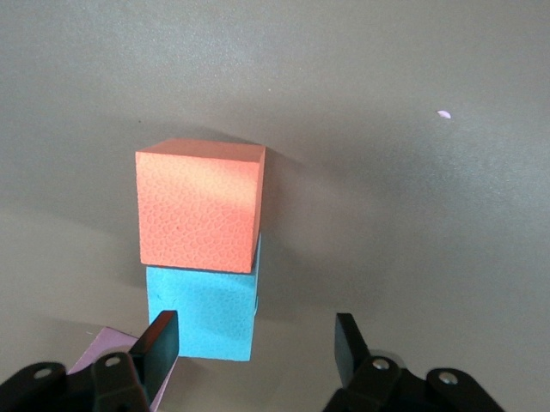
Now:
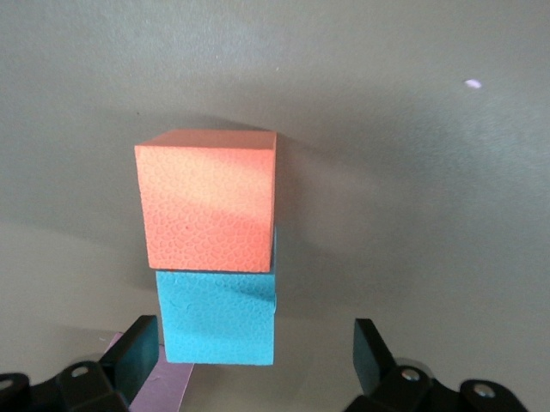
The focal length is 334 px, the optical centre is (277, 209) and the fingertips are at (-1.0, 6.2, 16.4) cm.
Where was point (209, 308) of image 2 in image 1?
[193, 304]
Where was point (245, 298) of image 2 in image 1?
[227, 296]
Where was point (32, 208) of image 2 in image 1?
[33, 202]
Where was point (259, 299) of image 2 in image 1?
[239, 297]
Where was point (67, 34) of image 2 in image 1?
[80, 47]
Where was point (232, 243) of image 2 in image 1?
[218, 244]
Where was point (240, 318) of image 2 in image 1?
[221, 314]
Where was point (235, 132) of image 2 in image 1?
[228, 144]
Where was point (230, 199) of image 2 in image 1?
[218, 204]
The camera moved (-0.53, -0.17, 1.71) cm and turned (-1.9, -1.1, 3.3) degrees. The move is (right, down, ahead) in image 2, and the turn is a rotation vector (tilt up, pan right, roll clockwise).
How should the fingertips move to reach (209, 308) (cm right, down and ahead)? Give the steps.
Same point in image 1: (193, 304)
Lens distortion: small
With the camera's turn undone = (193, 304) rotated by (1.9, 1.1, -3.3) degrees = (206, 296)
Shift in y = 296 − 308 = -12 px
Pixels from centre = 296 − 209 = 87 px
Depth = (focal length × move down − pixels from centre × move ahead) ÷ shift = (334 × (-0.17) − 87 × 1.71) ÷ (-12) = (-56.78 − 148.77) ÷ (-12) = -205.55 ÷ (-12) = 17.1 cm
Right of the camera = (x − centre x) × depth ÷ focal length = (209 − 277) × 17.1 ÷ 334 = -3.5 cm
Down from the camera = (y − centre y) × depth ÷ focal length = (308 − 209) × 17.1 ÷ 334 = 5.1 cm
Offset = (right, down, depth) − fingertips = (-3.5, 5.1, 17.1) − (-1.0, 6.2, 16.4) = (-2.5, -1.1, 0.7) cm
Is that point where the fingertips would close? maybe
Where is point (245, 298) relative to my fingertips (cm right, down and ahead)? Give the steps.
Same point in image 1: (227, 296)
Lens distortion: small
With the camera's turn undone = (227, 296) rotated by (1.9, 1.1, -3.3) degrees = (239, 287)
Shift in y = 287 − 298 = -11 px
Pixels from centre = 287 − 209 = 78 px
Depth = (focal length × move down − pixels from centre × move ahead) ÷ shift = (334 × (-0.17) − 78 × 1.71) ÷ (-11) = (-56.78 − 133.38) ÷ (-11) = -190.16 ÷ (-11) = 17.3 cm
Right of the camera = (x − centre x) × depth ÷ focal length = (245 − 277) × 17.3 ÷ 334 = -1.7 cm
Down from the camera = (y − centre y) × depth ÷ focal length = (298 − 209) × 17.3 ÷ 334 = 4.6 cm
Offset = (right, down, depth) − fingertips = (-1.7, 4.6, 17.3) − (-1.0, 6.2, 16.4) = (-0.7, -1.6, 0.9) cm
Is that point where the fingertips would close? maybe
